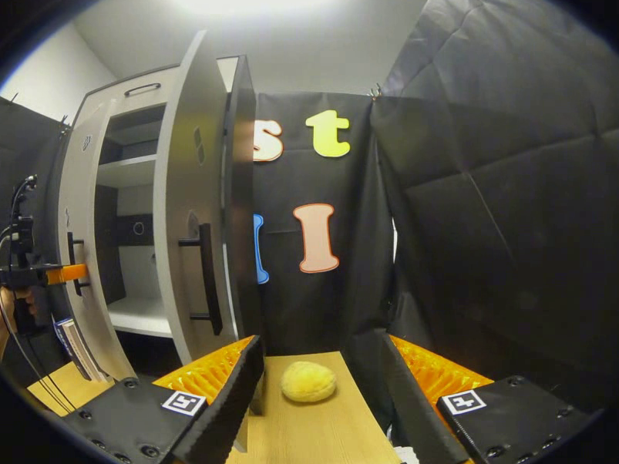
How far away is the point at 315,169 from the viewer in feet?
0.817

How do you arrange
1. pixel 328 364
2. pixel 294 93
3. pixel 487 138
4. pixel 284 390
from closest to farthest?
pixel 487 138 < pixel 284 390 < pixel 328 364 < pixel 294 93

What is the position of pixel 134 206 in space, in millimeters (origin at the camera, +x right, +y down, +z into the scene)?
(-142, -24, 162)

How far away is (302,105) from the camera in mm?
258

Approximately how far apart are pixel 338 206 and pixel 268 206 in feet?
0.232

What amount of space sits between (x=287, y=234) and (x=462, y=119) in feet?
0.625

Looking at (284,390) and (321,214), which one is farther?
(321,214)

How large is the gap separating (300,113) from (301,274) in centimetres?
20.4

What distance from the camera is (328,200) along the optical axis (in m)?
0.247

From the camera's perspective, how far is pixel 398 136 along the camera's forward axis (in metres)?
0.174

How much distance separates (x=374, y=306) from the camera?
9.05 inches

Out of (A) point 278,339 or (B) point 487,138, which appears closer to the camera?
(B) point 487,138

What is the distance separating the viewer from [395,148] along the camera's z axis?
181 mm

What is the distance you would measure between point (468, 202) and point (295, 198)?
0.561ft

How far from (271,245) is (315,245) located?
43 mm

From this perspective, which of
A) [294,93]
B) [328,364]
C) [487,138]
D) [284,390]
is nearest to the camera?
[487,138]

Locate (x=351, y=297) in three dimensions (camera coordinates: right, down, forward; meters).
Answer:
(0.042, 0.077, 0.241)

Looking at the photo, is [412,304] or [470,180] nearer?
[470,180]

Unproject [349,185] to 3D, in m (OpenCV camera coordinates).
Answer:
(0.041, -0.055, 0.249)

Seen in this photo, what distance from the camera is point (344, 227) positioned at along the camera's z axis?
24.7 cm

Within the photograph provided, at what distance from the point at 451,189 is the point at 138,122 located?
18.6 cm

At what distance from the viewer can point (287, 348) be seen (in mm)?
232

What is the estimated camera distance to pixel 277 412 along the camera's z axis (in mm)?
116
